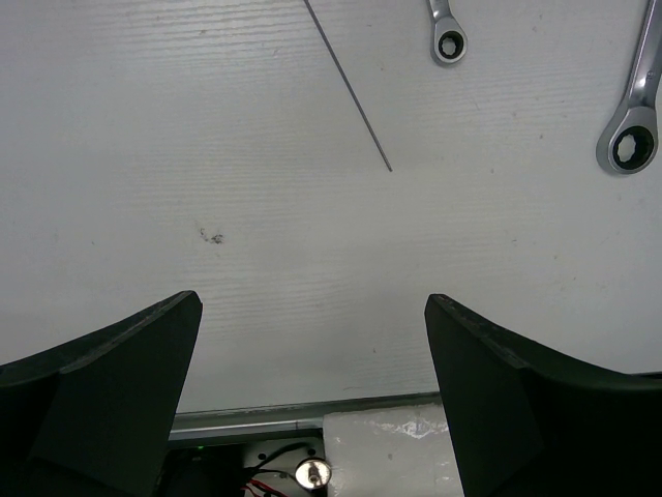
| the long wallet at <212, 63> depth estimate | not in the image |
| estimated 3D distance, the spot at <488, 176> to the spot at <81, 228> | 28 centimeters |
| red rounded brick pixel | red rounded brick not found |
